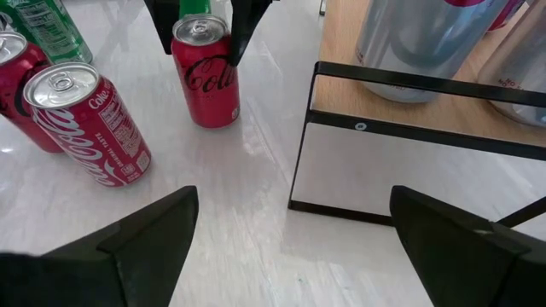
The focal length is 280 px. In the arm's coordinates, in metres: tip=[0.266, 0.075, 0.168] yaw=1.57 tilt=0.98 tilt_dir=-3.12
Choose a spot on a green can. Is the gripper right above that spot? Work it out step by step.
Green can: at (38, 18)
Where the gripper would land: (289, 284)
Gap right in the picture ≈ -0.295 m
Gap up in the picture ≈ 0.274 m
Picture right, in the arm's axes = (cos(yaw), sin(yaw)) = (cos(1.57), sin(1.57)) = (0.001, 1.000)
Picture up, in the arm's axes = (-sin(yaw), cos(yaw)) = (-1.000, 0.001)
Move = gap right · picture right + gap up · picture up = -0.295 · (0.001, 1.000) + 0.274 · (-1.000, 0.001) = (-0.274, -0.295) m
Goal = tip + move = (0.266, 0.075) + (-0.274, -0.295) = (-0.008, -0.220) m
Length of the move = √((-0.274)² + (-0.295)²) = 0.403 m
Lined up (within 0.02 m)? 0.403 ≥ 0.02, so no
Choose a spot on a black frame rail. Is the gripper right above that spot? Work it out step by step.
Black frame rail: at (327, 68)
Where the gripper would land: (289, 284)
Gap right in the picture ≈ 0.020 m
Gap up in the picture ≈ 0.080 m
Picture right, in the arm's axes = (cos(yaw), sin(yaw)) = (cos(1.57), sin(1.57)) = (0.001, 1.000)
Picture up, in the arm's axes = (-sin(yaw), cos(yaw)) = (-1.000, 0.001)
Move = gap right · picture right + gap up · picture up = 0.020 · (0.001, 1.000) + 0.080 · (-1.000, 0.001) = (-0.080, 0.020) m
Goal = tip + move = (0.266, 0.075) + (-0.080, 0.020) = (0.186, 0.095) m
Length of the move = √((-0.080)² + 0.020²) = 0.082 m
Lined up (within 0.02 m)? 0.082 ≥ 0.02, so no
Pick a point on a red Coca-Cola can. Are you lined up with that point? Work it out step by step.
Red Coca-Cola can: at (80, 113)
Where the gripper would land: (289, 284)
Gap right in the picture ≈ -0.163 m
Gap up in the picture ≈ 0.100 m
Picture right, in the arm's axes = (cos(yaw), sin(yaw)) = (cos(1.57), sin(1.57)) = (0.001, 1.000)
Picture up, in the arm's axes = (-sin(yaw), cos(yaw)) = (-1.000, 0.001)
Move = gap right · picture right + gap up · picture up = -0.163 · (0.001, 1.000) + 0.100 · (-1.000, 0.001) = (-0.100, -0.163) m
Goal = tip + move = (0.266, 0.075) + (-0.100, -0.163) = (0.166, -0.088) m
Length of the move = √((-0.100)² + (-0.163)²) = 0.191 m
Lined up (within 0.02 m)? 0.191 ≥ 0.02, so no
